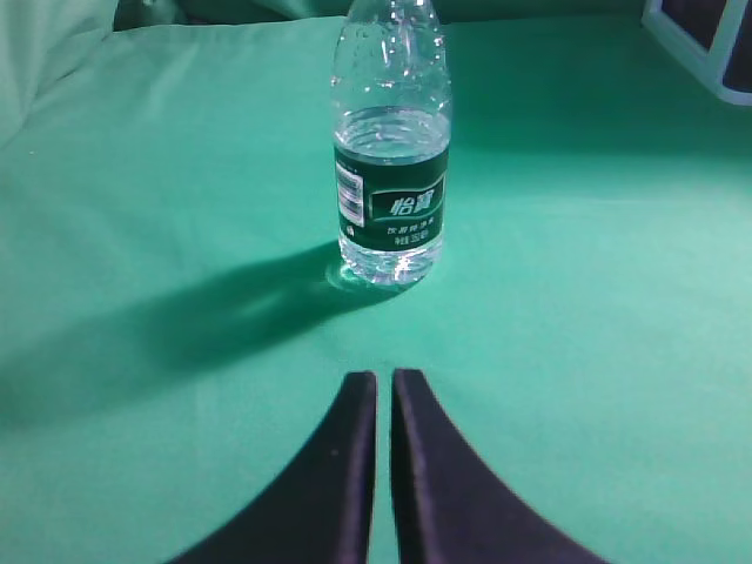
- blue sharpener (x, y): Not in view
- the bottle at <390, 176> in-plane fingertip correction (m; use signs: + is right and down): [0.004, -0.012]
